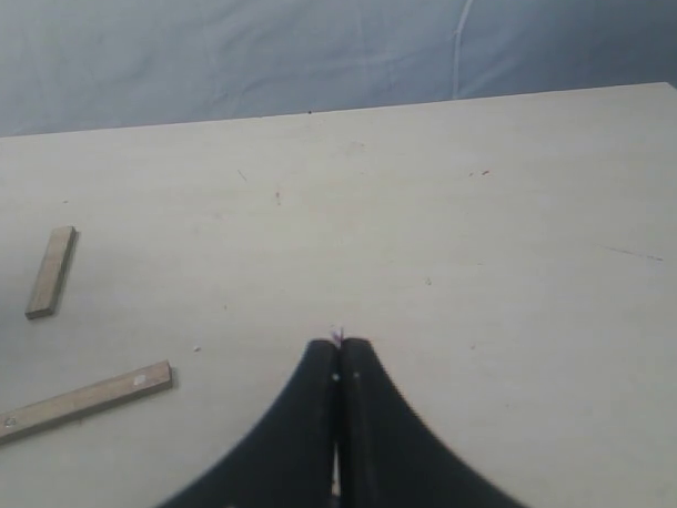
[INFO] camera-to-spot at x=474, y=16 distance: 775 mm.
[INFO] camera-to-spot at x=54, y=390 distance: 351 mm.
[INFO] camera-to-spot at x=310, y=364 distance: 103 mm.
[INFO] camera-to-spot at x=589, y=434 distance: 297 mm.
[INFO] camera-to-spot at x=333, y=241 distance: 452 mm.
[INFO] camera-to-spot at x=122, y=485 distance: 297 mm.
[INFO] the spot at x=72, y=165 distance from viewpoint: 598 mm.
